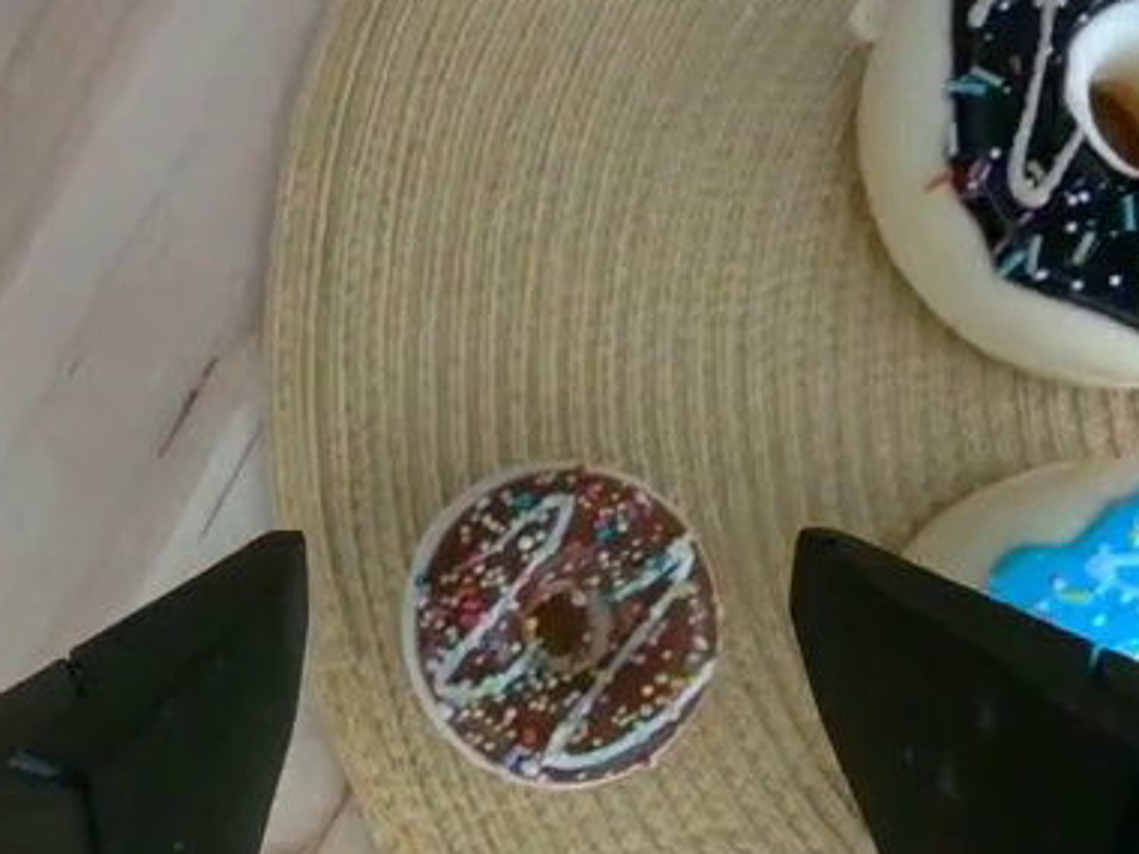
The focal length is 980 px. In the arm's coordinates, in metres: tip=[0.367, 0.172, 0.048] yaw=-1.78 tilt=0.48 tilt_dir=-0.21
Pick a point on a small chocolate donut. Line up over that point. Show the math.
Small chocolate donut: at (559, 627)
Where the gripper would land: (556, 573)
Offset right in the picture: about 0.001 m
Offset up in the picture: about -0.008 m
Picture right, in the arm's axes = (cos(yaw), sin(yaw)) = (cos(-1.78), sin(-1.78)) = (-0.208, -0.978)
Picture up, in the arm's axes = (-sin(yaw), cos(yaw)) = (0.978, -0.208)
Move = offset right * picture right + offset up * picture up = 0.001 * (-0.208, -0.978) + (-0.008) * (0.978, -0.208) = (-0.008, 0.001) m
Goal = tip + move = (0.367, 0.172) + (-0.008, 0.001) = (0.359, 0.173) m
Length of the move = sqrt((-0.008)^2 + 0.001^2) = 0.008 m
Lined up before the move (within 0.02 m)? 0.008 < 0.02, so yes
